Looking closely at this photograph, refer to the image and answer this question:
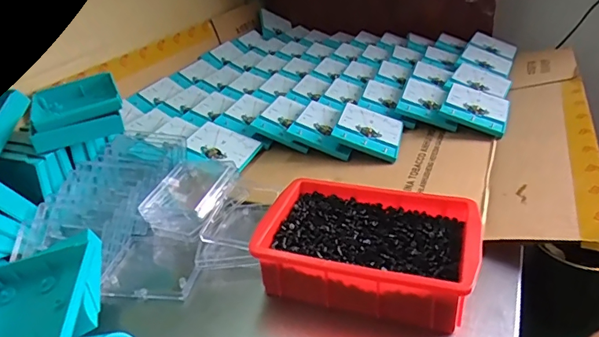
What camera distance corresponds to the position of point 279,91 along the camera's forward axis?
2.726ft

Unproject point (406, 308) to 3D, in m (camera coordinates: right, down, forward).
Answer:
(0.093, 0.122, 0.402)

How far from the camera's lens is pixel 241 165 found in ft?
2.101

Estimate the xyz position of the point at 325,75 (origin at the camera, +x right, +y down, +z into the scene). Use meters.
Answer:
(0.049, -0.176, 0.871)

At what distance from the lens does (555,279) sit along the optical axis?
1.463 m

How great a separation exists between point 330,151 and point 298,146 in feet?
0.172

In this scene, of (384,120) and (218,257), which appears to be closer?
(218,257)

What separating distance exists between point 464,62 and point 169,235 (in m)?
0.630

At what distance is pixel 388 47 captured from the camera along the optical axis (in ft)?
3.263

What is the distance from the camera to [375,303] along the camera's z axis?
1.349 feet

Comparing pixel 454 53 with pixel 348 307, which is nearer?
pixel 348 307

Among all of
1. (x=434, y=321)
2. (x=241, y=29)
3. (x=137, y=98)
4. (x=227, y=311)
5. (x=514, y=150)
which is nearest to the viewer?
(x=434, y=321)

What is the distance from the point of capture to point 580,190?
512mm

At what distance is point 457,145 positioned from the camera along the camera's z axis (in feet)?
2.204

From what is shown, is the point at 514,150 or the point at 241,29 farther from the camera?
the point at 241,29

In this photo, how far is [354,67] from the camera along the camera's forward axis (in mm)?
893

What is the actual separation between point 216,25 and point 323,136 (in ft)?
1.623

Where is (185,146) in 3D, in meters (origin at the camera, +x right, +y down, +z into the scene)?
(-0.154, -0.029, 0.622)

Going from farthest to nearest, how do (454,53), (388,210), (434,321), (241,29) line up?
(241,29)
(454,53)
(388,210)
(434,321)

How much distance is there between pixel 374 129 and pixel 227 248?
0.297 meters

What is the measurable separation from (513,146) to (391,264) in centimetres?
30.2

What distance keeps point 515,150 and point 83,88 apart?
0.583 metres

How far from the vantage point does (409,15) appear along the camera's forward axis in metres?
1.159
